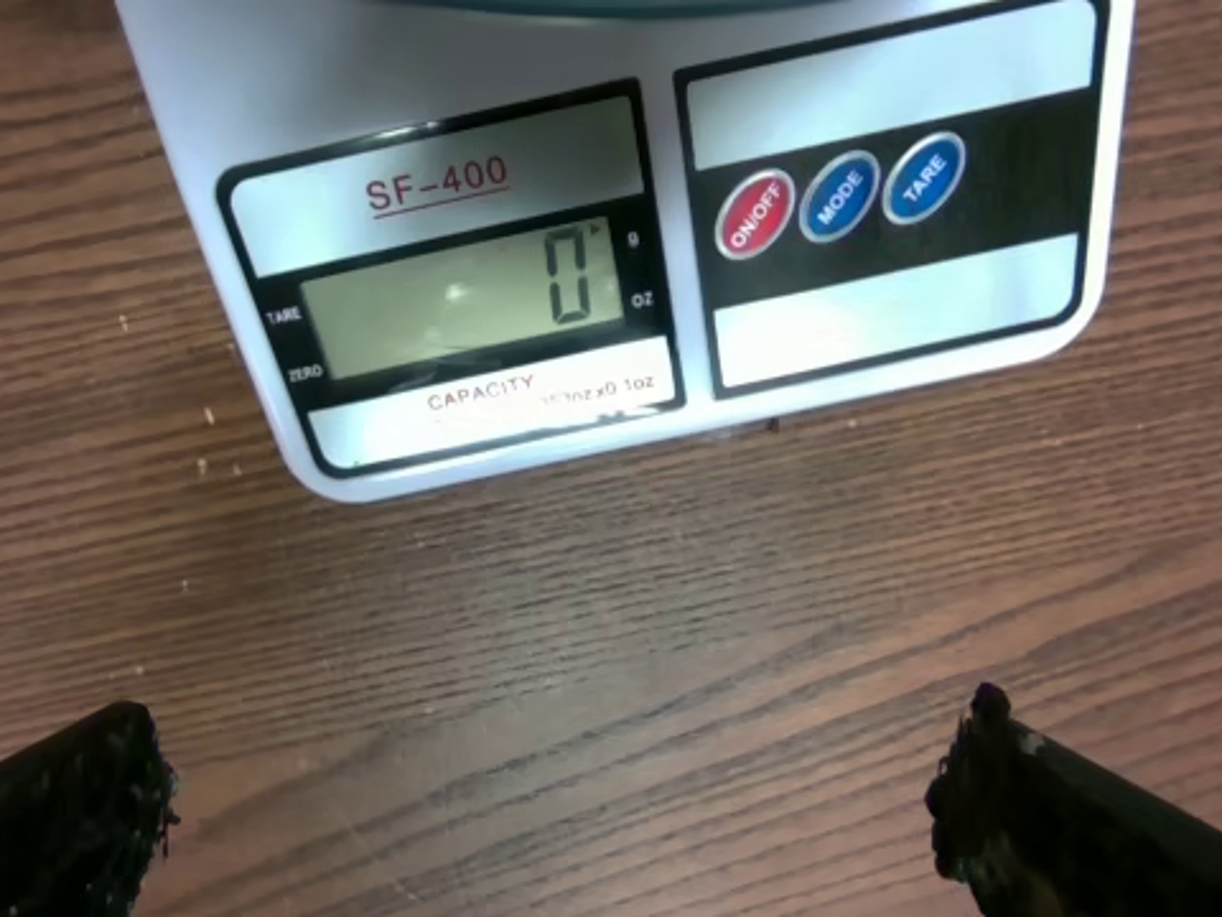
Determine the physical width of the display at (520, 289).
(1) 0.028 meters (2) 0.018 meters
(2)
Give me a length estimate for the display at (520, 289).
(1) 0.025 meters (2) 0.052 meters
(2)
